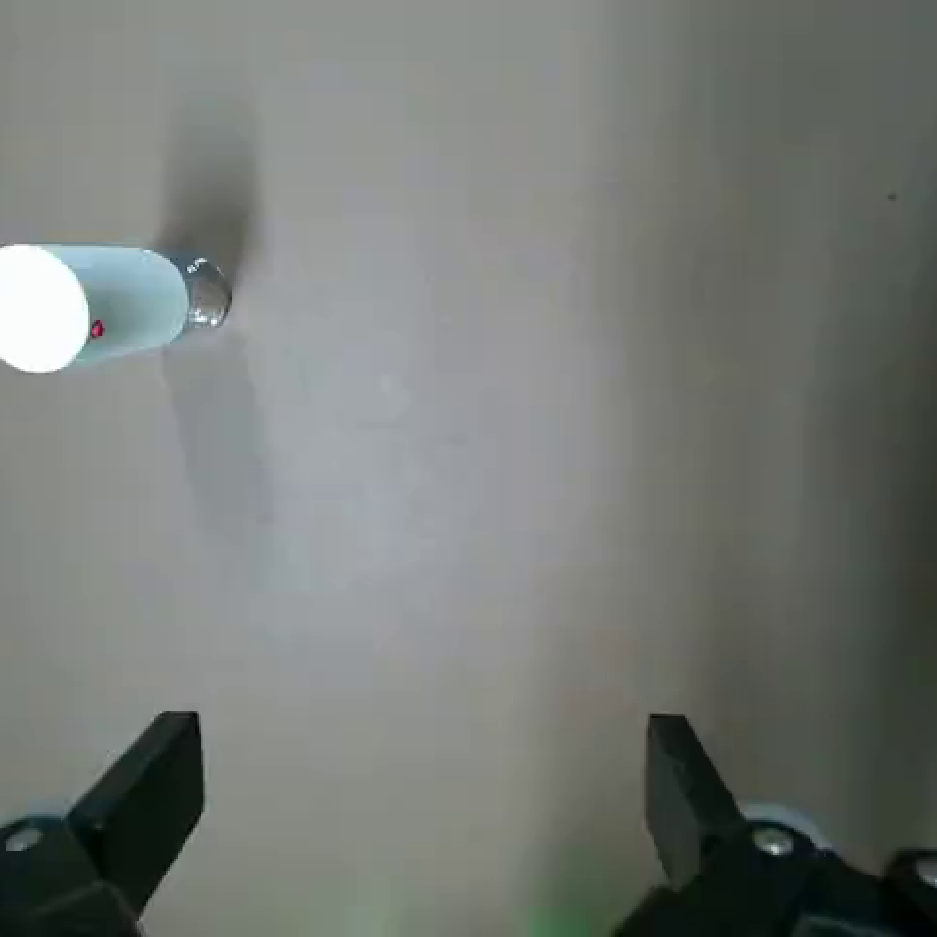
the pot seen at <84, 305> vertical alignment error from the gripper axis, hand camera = 10.6 centimetres up.
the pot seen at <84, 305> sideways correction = 17.4 centimetres to the left.
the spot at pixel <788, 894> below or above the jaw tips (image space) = Below.
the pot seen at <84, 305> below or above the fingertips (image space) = Above.
